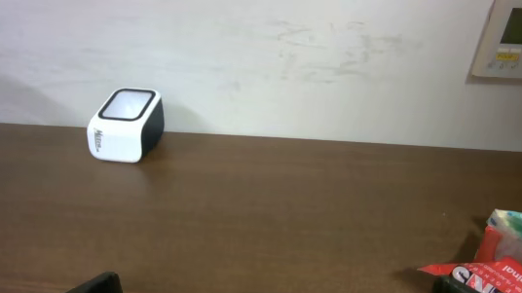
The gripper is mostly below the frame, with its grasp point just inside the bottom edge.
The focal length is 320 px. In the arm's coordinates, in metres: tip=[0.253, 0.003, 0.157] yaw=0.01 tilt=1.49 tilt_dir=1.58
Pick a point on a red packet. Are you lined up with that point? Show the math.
Red packet: pixel (515, 287)
Where the gripper would land if lowered straight down: below the image
Error right in the image ≈ 0.204 m
Error up in the image ≈ 0.116 m
Image right, in the arm's axes = (cos(yaw), sin(yaw)) = (cos(0.01), sin(0.01)) = (1.000, 0.010)
Image up, in the arm's axes = (-sin(yaw), cos(yaw)) = (-0.010, 1.000)
Move = error right * image right + error up * image up = 0.204 * (1.000, 0.010) + 0.116 * (-0.010, 1.000) = (0.203, 0.118) m
Goal = tip + move = (0.253, 0.003) + (0.203, 0.118) = (0.456, 0.121) m
Distance to move = sqrt(0.203^2 + 0.118^2) = 0.235 m
Lined up (within 0.02 m)? 0.235 >= 0.02, so no
